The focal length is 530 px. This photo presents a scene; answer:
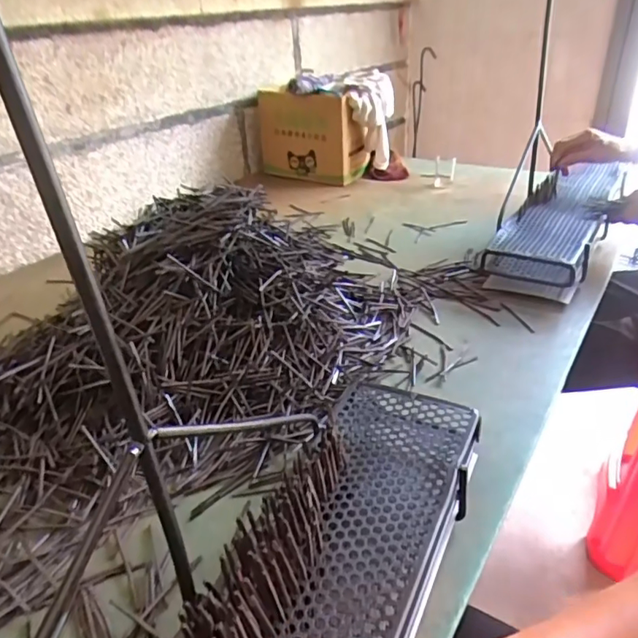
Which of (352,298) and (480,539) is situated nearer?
(480,539)

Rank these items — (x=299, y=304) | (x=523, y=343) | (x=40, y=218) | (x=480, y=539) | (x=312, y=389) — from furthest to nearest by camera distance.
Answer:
1. (x=40, y=218)
2. (x=523, y=343)
3. (x=299, y=304)
4. (x=312, y=389)
5. (x=480, y=539)

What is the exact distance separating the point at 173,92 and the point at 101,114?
0.23 metres

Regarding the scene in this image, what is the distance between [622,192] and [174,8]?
45.52 inches

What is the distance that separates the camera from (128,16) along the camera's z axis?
118.3 cm

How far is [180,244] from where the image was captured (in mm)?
766

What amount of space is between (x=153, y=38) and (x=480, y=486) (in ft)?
4.21

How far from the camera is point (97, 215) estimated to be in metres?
1.28

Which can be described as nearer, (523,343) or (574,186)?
(523,343)

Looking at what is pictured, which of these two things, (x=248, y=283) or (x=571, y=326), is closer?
(x=248, y=283)

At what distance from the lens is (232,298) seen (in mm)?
765

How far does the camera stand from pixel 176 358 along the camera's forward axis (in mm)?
693

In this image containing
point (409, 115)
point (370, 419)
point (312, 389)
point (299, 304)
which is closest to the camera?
point (370, 419)

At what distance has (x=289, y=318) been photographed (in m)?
0.72

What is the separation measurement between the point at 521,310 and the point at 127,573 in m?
0.70

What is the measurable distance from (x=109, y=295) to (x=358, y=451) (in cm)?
42.9

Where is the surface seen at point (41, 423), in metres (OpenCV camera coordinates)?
(-0.357, 0.134, 0.676)

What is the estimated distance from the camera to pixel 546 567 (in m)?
1.16

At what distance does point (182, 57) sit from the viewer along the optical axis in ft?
4.64

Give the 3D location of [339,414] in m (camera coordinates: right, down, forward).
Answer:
(0.022, 0.101, 0.560)

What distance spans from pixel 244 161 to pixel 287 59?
440 mm

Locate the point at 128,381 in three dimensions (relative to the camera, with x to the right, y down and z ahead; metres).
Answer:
(-0.104, 0.034, 0.285)

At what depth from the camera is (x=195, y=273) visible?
2.417ft
